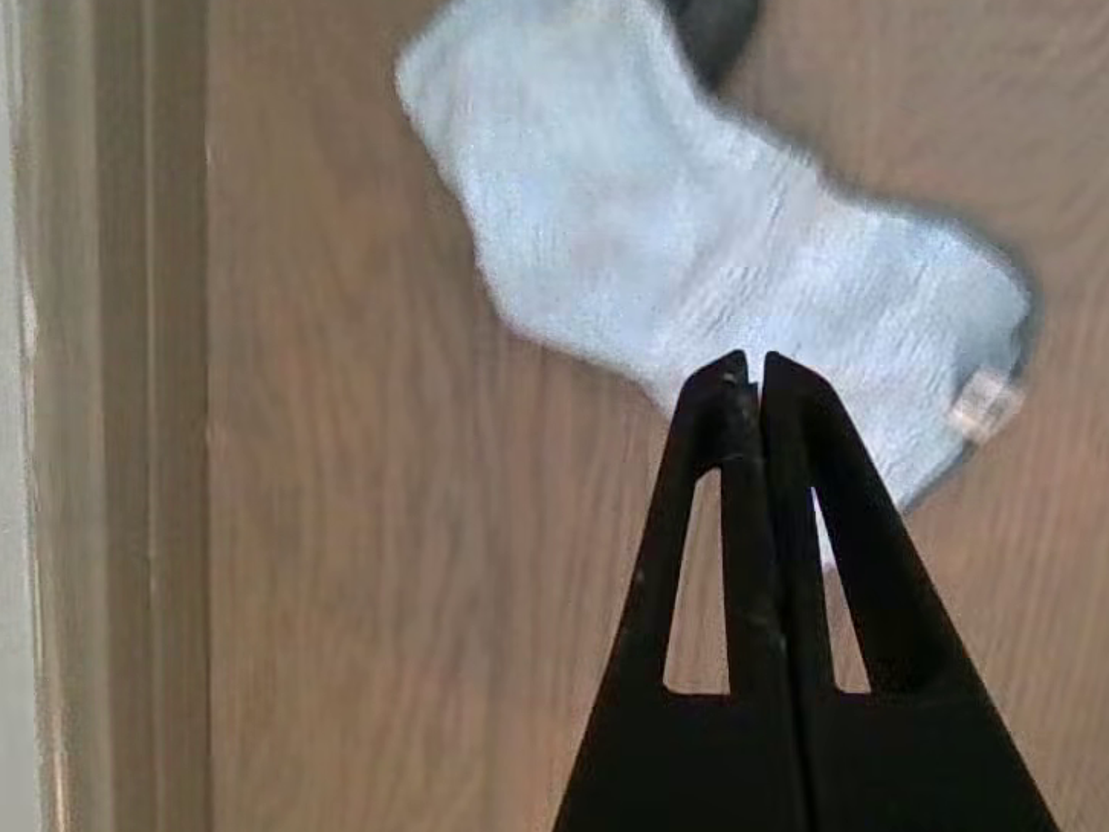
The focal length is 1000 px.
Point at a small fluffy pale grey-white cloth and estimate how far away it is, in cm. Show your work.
Pixel: (678, 248)
Opposite edges: (424, 30), (963, 450)
Size in pixels = √((963 - 424)² + (450 - 30)²) = 683 px
Actual size ≈ 22.1 cm
Distance from the camera = focal length × actual size / size in pixels = 1000 × 22.1 / 683 = 32.4 cm
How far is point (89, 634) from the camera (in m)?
0.334
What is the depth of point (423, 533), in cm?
37.4
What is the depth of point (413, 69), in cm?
31.9
